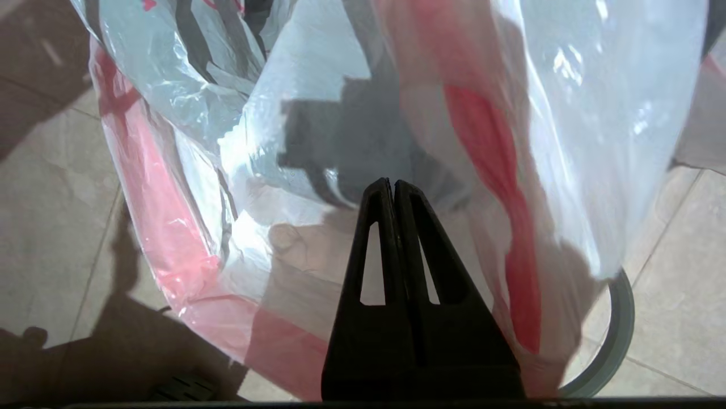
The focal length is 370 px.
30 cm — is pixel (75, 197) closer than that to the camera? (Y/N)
N

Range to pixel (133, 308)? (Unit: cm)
47.4

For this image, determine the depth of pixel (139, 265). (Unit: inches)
18.4

